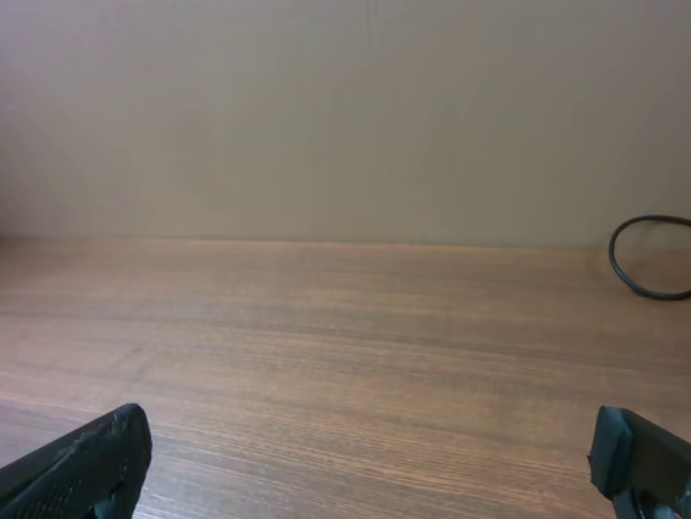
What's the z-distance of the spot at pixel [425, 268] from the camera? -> Maybe 0.575 metres.
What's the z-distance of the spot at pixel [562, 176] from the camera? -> Maybe 0.544 metres.
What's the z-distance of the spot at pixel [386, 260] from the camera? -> Maybe 0.613 metres.
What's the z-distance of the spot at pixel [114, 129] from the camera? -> Maybe 0.754 metres.
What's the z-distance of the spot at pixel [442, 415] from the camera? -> Maybe 0.350 metres.
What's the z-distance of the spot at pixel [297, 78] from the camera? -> Maybe 0.612 metres.
